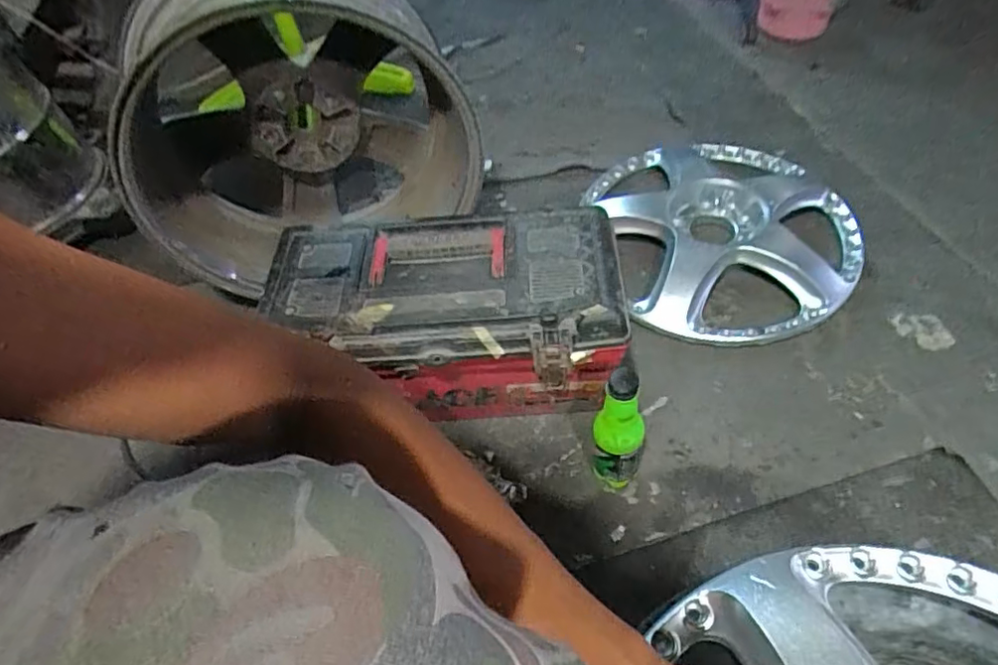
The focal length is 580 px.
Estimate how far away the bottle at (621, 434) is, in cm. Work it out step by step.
Edges: (619, 366), (619, 489)
Actual span ≈ 13.5 cm
Span in the image = 489 − 366 = 123 px
Distance from the camera = focal length × actual span ÷ span in the image = 580 × 13.5 ÷ 123 = 63.7 cm
